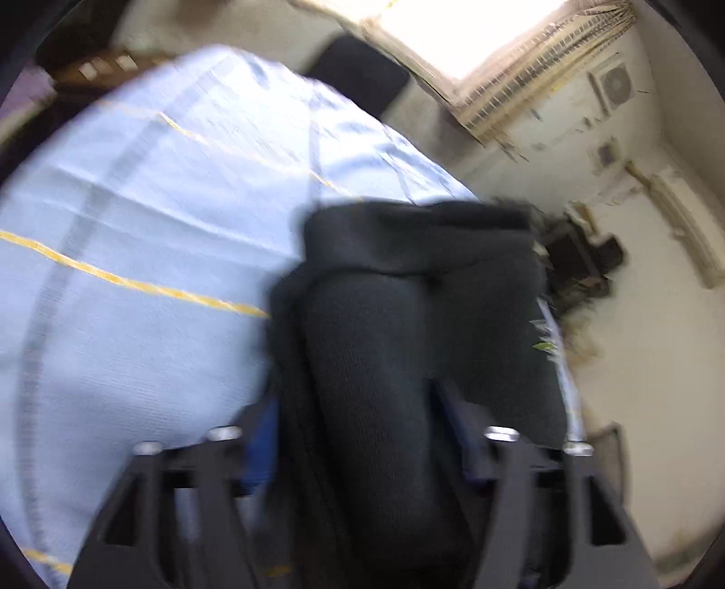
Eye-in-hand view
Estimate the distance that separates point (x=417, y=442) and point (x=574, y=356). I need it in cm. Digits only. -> 171.4
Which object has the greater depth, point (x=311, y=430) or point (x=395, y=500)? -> point (x=311, y=430)
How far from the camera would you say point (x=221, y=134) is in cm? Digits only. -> 19.3
